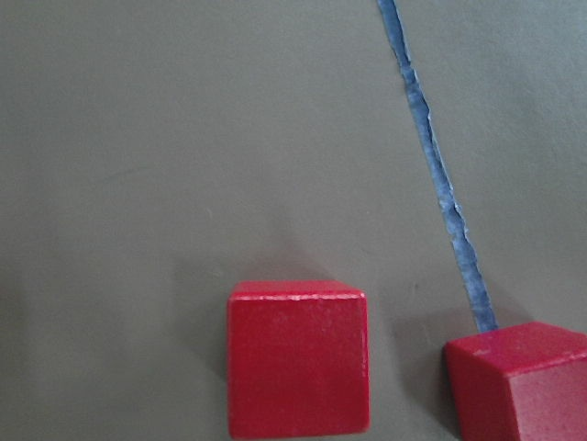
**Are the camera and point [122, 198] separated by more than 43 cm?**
No.

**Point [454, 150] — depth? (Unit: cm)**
Around 20.9 cm.

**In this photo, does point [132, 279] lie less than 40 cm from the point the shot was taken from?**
Yes.

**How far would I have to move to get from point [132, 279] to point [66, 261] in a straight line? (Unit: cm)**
Around 3.0 cm.

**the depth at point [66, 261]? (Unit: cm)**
Around 19.1 cm.

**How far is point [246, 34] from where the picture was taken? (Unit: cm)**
Around 20.3 cm.

